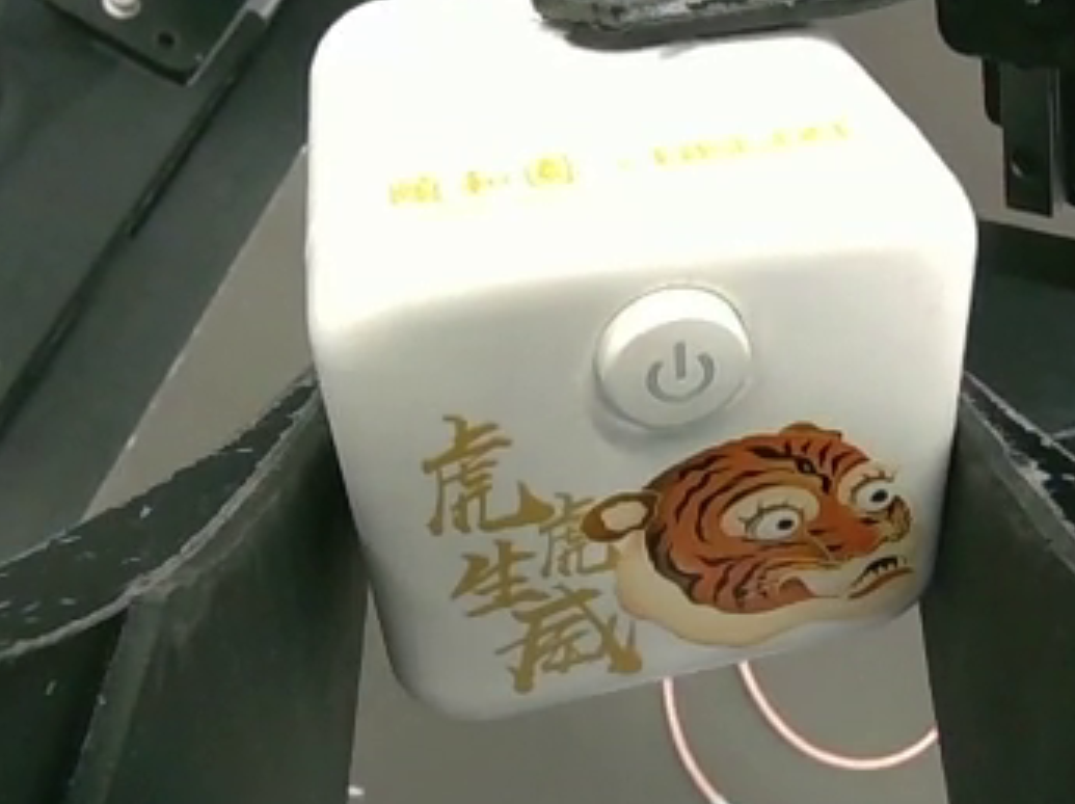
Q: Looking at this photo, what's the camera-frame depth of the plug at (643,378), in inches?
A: 3.8 in
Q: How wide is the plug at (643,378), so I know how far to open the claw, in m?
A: 0.054 m
